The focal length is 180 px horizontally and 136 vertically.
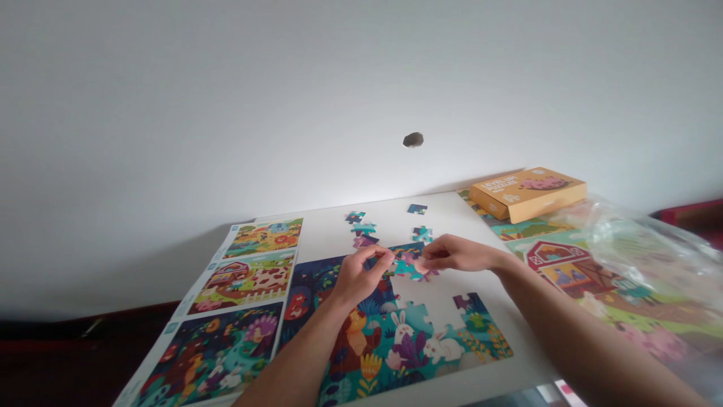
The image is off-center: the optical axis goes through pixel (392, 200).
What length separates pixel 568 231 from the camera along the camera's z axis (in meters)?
0.383

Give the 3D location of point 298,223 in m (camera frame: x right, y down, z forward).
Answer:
(-0.238, 0.076, 0.447)

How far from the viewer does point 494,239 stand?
37.1 centimetres

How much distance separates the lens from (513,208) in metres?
0.376

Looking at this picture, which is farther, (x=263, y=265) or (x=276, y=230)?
(x=276, y=230)

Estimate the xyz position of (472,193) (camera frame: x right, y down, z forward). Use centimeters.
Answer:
(21.3, -2.6, 46.3)

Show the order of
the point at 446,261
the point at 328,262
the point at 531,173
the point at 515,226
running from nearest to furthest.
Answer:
1. the point at 446,261
2. the point at 328,262
3. the point at 515,226
4. the point at 531,173

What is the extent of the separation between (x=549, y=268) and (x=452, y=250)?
0.209 meters

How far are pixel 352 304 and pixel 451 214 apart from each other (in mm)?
320

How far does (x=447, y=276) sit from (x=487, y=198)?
0.824 ft

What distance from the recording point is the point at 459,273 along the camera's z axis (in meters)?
0.319

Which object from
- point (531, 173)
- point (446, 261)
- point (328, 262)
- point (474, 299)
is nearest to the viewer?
point (446, 261)

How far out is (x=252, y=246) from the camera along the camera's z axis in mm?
394

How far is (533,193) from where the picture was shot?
15.65 inches

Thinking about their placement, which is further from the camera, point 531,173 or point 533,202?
point 531,173

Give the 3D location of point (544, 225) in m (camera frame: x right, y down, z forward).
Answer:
(0.345, 0.074, 0.398)

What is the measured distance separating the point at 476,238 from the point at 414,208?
0.173m

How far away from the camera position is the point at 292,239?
40.5 centimetres

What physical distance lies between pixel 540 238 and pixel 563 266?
75 millimetres

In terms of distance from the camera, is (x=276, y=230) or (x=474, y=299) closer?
(x=474, y=299)

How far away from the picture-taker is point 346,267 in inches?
10.26

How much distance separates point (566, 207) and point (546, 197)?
0.079 metres

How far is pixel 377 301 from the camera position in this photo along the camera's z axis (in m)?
0.288
